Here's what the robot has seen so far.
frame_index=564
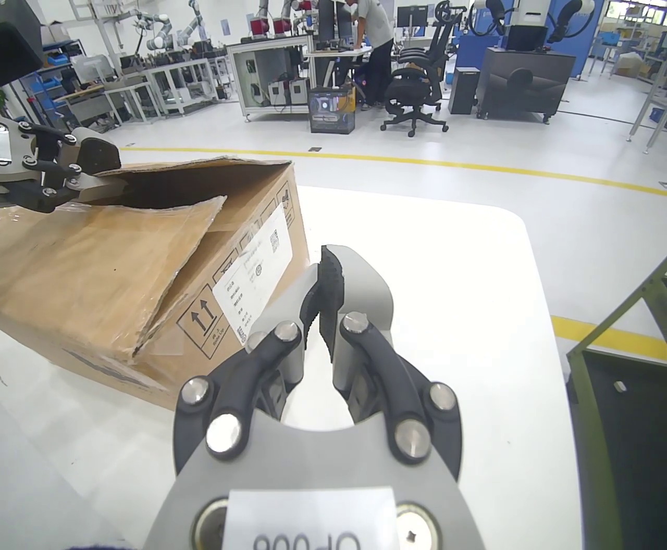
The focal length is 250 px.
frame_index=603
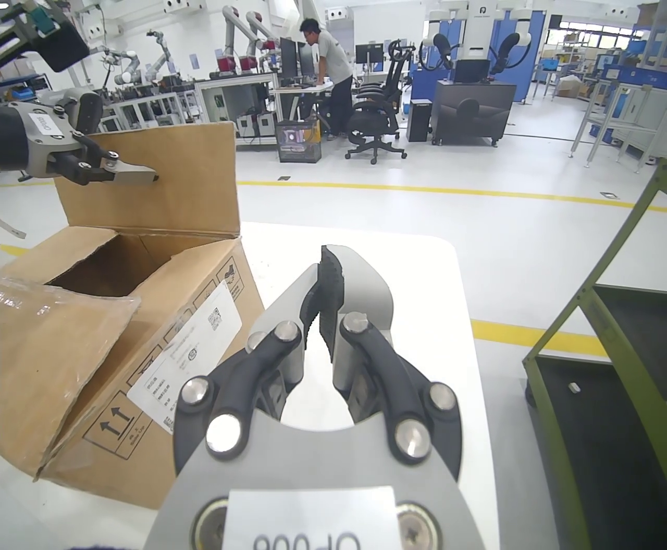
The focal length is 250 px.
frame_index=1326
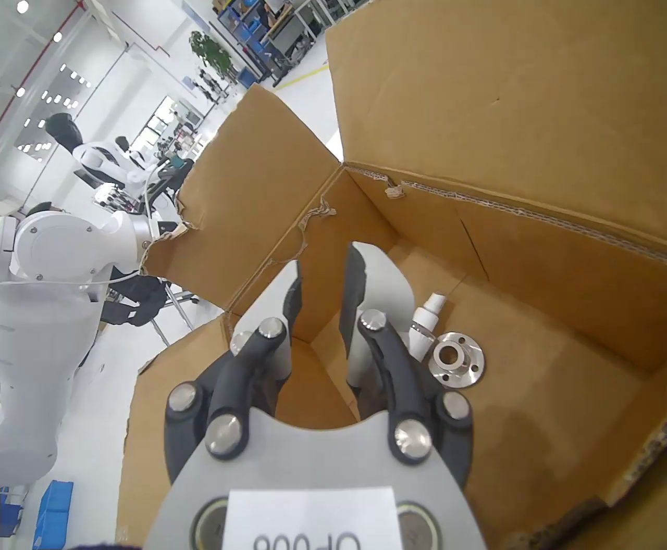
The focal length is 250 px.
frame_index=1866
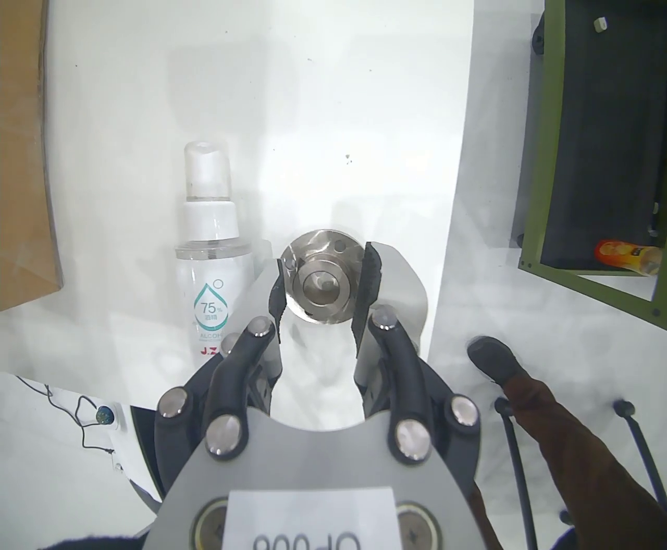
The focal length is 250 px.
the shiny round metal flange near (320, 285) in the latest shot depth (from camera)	12.8 centimeters
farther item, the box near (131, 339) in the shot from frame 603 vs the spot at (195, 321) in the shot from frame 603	the spot at (195, 321) in the shot from frame 603
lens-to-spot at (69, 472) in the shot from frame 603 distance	15.2 centimeters
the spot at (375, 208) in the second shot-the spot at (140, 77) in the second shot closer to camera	the spot at (375, 208) in the second shot
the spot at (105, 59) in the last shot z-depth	13.7 centimeters
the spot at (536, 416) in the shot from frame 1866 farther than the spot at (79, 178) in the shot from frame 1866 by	43.4 centimeters
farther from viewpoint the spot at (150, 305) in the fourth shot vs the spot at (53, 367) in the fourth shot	the spot at (53, 367) in the fourth shot
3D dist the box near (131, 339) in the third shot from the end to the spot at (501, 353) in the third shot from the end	116.9 centimeters
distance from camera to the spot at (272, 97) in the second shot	351.9 centimeters
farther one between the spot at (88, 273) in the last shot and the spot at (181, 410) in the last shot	the spot at (88, 273) in the last shot
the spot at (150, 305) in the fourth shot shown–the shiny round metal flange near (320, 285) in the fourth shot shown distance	12.9 centimeters
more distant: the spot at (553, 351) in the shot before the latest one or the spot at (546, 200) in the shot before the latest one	the spot at (553, 351) in the shot before the latest one
